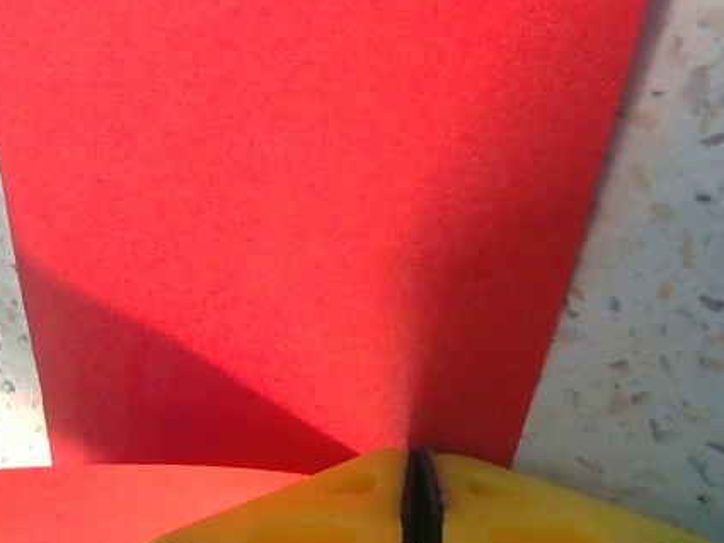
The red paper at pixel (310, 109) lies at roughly 9 cm from the camera.
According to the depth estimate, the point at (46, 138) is 12 cm from the camera.
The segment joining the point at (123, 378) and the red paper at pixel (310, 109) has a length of 7 cm.
